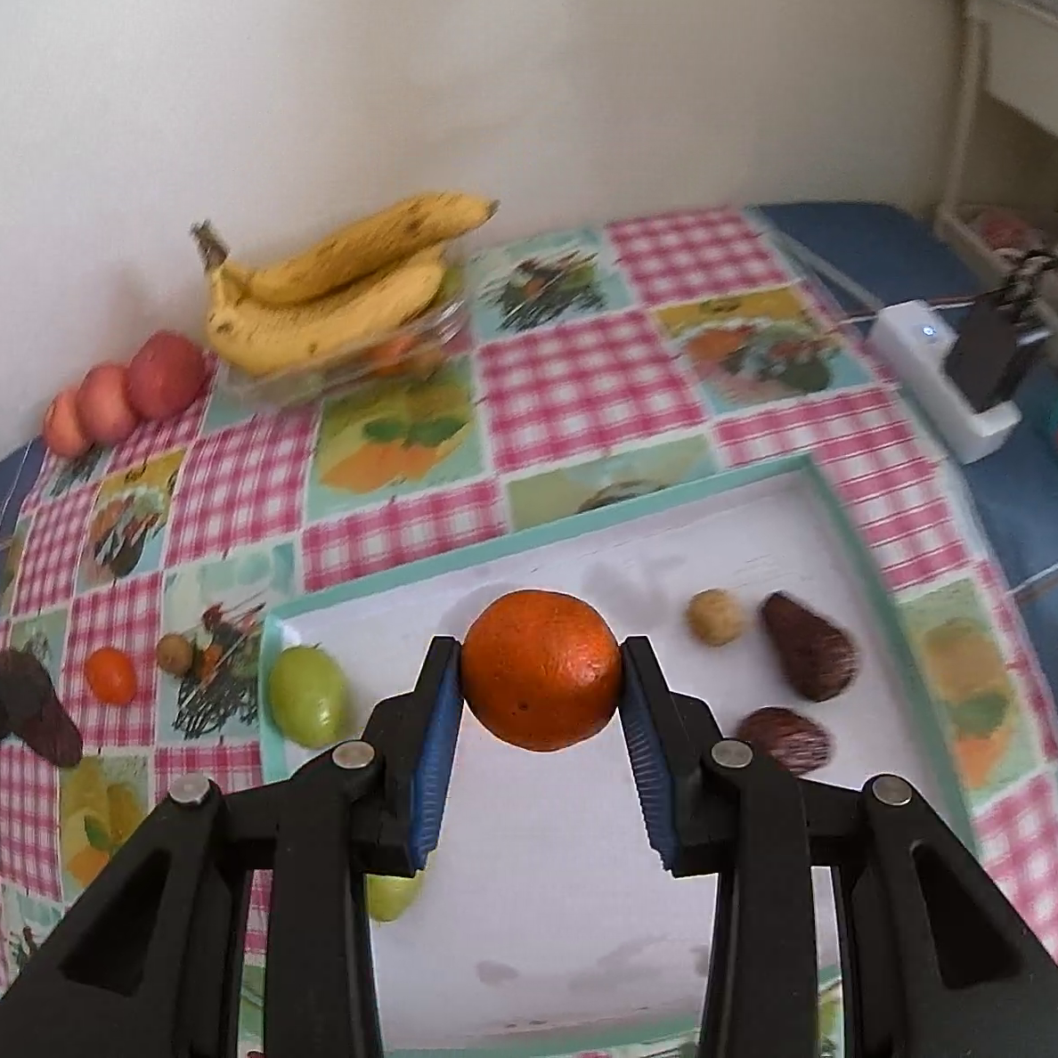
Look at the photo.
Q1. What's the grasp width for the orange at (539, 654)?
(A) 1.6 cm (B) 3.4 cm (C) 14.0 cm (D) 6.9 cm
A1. B

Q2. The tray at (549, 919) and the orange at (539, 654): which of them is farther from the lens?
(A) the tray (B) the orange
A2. A

